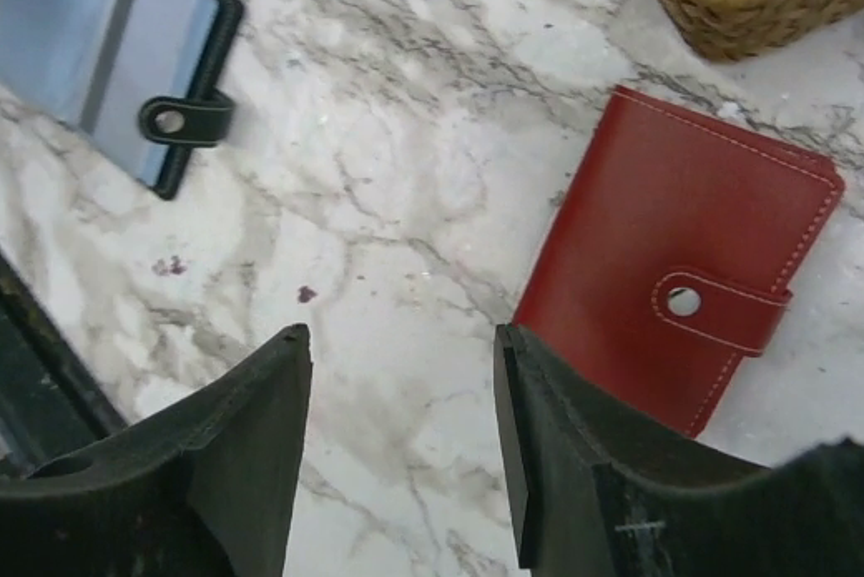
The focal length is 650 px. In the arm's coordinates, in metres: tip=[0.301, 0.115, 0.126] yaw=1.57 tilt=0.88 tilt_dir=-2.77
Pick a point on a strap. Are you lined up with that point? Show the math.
Strap: at (171, 122)
Going straight down, the gripper lands at: (524, 291)
Error right in the image ≈ -0.148 m
Error up in the image ≈ 0.069 m
Image right, in the arm's axes = (cos(yaw), sin(yaw)) = (cos(1.57), sin(1.57)) = (0.001, 1.000)
Image up, in the arm's axes = (-sin(yaw), cos(yaw)) = (-1.000, 0.001)
Move = error right * image right + error up * image up = -0.148 * (0.001, 1.000) + 0.069 * (-1.000, 0.001) = (-0.069, -0.148) m
Target = tip + move = (0.301, 0.115) + (-0.069, -0.148) = (0.232, -0.033) m
Length of the move = sqrt((-0.069)^2 + (-0.148)^2) = 0.163 m
Lined up (within 0.02 m)? 0.163 >= 0.02, so no
